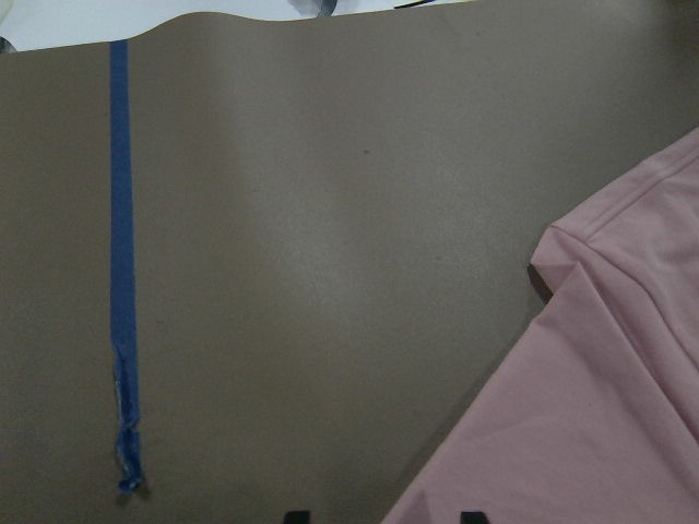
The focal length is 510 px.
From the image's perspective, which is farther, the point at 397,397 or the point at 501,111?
the point at 501,111

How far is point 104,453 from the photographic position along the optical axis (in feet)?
0.593

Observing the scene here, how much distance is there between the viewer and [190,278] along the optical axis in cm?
21.9

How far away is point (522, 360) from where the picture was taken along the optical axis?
0.671ft

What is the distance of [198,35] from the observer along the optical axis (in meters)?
0.303

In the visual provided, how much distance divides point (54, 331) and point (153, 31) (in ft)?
0.640

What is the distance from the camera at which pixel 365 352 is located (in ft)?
0.672

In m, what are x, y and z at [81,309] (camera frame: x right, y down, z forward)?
(-0.111, 0.018, 0.209)

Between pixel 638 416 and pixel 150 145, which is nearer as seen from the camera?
pixel 638 416

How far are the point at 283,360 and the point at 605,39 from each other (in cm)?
28.6

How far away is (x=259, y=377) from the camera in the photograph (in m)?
0.197

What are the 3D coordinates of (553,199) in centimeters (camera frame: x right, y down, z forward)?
(10.0, -3.2, 25.1)

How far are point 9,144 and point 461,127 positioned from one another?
0.763ft

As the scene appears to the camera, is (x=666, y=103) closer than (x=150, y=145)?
No

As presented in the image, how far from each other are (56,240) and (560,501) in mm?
230

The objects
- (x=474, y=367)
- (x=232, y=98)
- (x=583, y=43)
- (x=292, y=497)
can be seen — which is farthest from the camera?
(x=583, y=43)

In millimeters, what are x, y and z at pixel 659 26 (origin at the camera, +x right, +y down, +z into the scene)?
(202, -156, 330)

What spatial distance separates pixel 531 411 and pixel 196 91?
23.2cm

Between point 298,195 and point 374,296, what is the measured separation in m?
0.064

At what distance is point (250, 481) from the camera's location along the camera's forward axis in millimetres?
178

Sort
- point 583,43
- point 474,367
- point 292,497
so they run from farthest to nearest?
point 583,43 → point 474,367 → point 292,497

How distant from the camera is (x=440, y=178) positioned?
255 mm

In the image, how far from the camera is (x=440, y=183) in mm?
253
